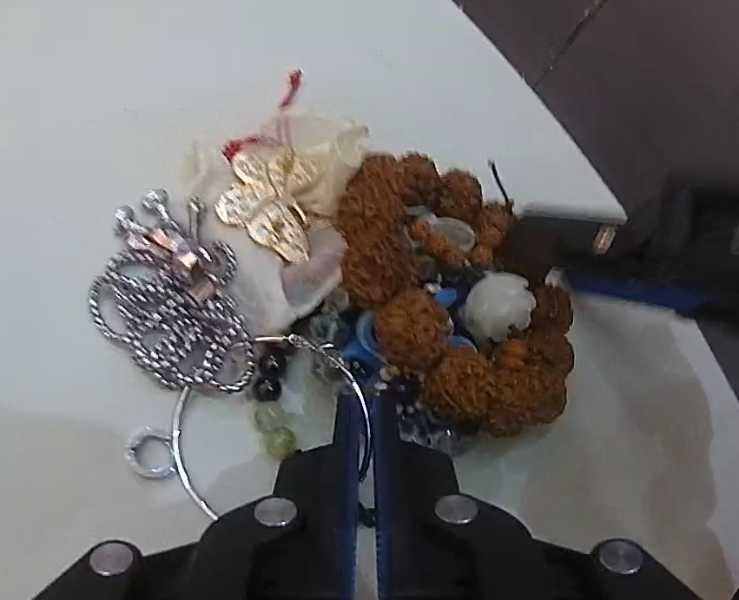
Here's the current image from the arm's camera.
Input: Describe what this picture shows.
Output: A robot gripper reaches toward a pile of jewellery on a white table, including a brown beaded bracelet, a silvery cord, a thin metal hoop and a gold butterfly-shaped piece, while another dark tool reaches in from the right.
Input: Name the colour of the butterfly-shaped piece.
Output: The butterfly-shaped piece is gold.
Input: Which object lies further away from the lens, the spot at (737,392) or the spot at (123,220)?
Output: the spot at (737,392)
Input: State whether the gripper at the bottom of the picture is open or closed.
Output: Closed or nearly closed.
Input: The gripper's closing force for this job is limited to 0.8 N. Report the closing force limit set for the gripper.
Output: The closing force limit is 0.8 N.
